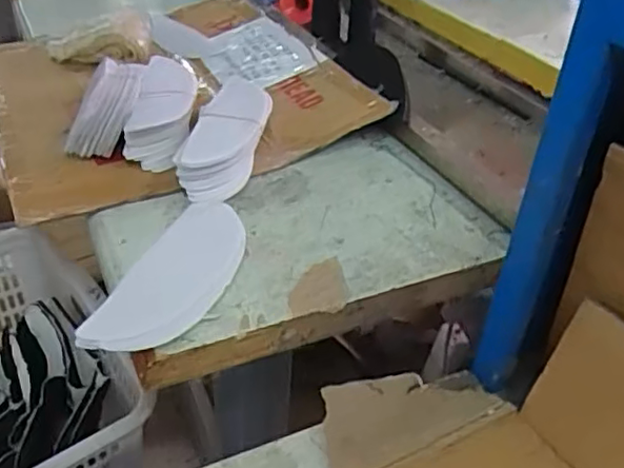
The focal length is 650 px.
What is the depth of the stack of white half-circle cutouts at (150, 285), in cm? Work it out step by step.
Opposite edges: (224, 202), (92, 349)
Real span: about 19.1 cm
Apparent span = sqrt((224 - 92)^2 + (349 - 202)^2) = 198 px
Distance from the camera = focal length * real span / apparent span = 650 * 19.1 / 198 = 62.7 cm
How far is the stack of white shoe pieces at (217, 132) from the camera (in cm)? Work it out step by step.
Opposite edges: (256, 85), (192, 202)
Real span: about 16.8 cm
Apparent span = sqrt((256 - 192)^2 + (202 - 85)^2) = 133 px
Distance from the camera = focal length * real span / apparent span = 650 * 16.8 / 133 = 82.1 cm
